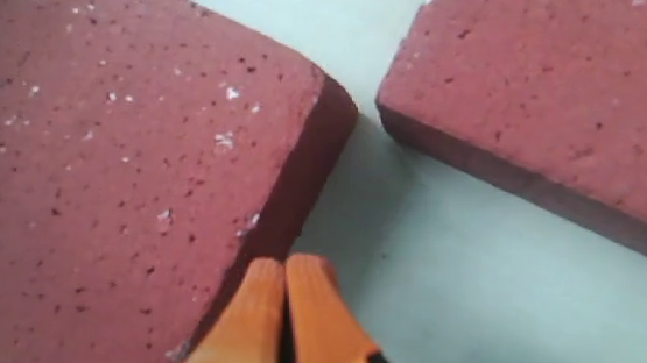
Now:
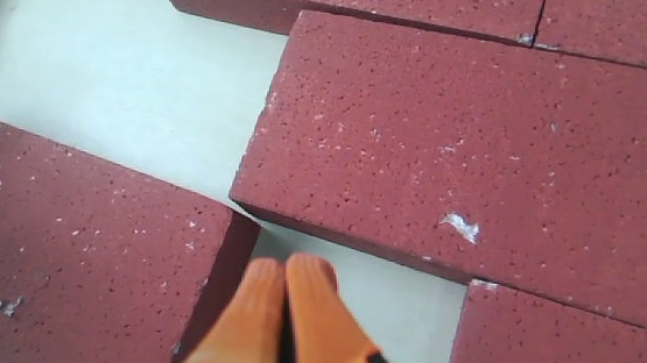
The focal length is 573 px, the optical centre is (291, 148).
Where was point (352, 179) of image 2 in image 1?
out of view
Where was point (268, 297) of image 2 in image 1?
on the gripper
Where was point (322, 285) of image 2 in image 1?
on the gripper
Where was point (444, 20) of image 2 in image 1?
out of view
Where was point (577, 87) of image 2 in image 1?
out of view
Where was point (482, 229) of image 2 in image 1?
out of view
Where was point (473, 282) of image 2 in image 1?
out of view
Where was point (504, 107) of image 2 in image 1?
out of view
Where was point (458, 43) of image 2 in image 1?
out of view
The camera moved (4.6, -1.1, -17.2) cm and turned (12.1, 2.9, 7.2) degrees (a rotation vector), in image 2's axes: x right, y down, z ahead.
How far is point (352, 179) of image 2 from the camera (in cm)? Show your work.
In image 1: out of view, so can't triangulate
Depth ≈ 29.0 cm
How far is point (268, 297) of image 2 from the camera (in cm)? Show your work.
In image 1: it moves with the camera, so can't triangulate
Depth ≈ 9.6 cm
